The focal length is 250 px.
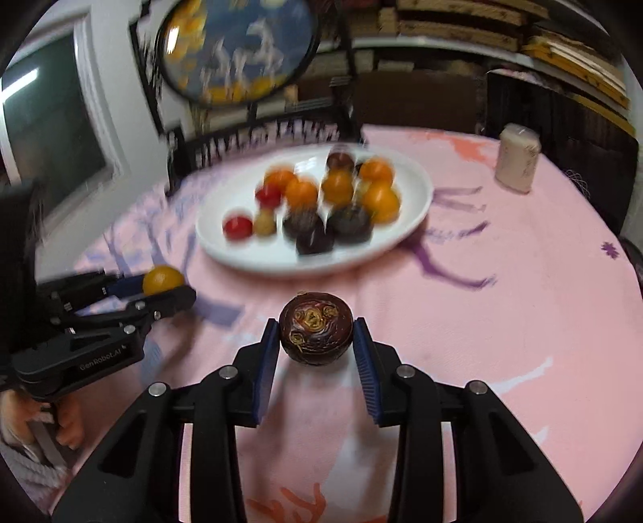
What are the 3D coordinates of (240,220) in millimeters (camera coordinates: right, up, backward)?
(-75, 41, -227)

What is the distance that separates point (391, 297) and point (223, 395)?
14.0cm

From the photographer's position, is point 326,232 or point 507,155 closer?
point 326,232

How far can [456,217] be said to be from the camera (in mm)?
231

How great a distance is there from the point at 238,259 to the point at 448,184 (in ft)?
0.901

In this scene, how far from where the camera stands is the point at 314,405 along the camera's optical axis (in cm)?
12.8

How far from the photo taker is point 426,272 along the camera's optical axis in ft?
0.617

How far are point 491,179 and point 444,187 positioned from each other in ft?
0.326

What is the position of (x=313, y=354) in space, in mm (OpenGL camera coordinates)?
(-2, -43, -112)

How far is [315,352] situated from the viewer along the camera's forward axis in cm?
11.2

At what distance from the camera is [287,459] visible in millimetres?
105

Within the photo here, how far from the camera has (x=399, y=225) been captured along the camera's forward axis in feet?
0.711

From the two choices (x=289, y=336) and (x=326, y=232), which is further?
(x=326, y=232)

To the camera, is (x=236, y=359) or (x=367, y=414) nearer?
(x=236, y=359)

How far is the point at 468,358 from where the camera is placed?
0.130 meters

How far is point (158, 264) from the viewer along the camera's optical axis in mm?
250

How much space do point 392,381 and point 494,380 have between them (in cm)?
9.9

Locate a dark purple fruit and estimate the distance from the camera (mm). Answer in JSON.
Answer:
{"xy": [316, 334], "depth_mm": 113}
